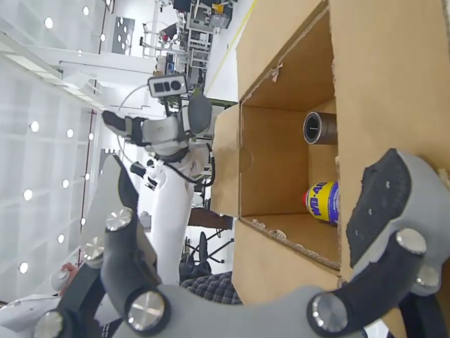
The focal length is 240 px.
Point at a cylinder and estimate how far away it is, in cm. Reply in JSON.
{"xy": [318, 128], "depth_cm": 37.0}
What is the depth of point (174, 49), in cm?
521.0
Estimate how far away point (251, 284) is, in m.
0.361
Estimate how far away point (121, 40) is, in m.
5.698
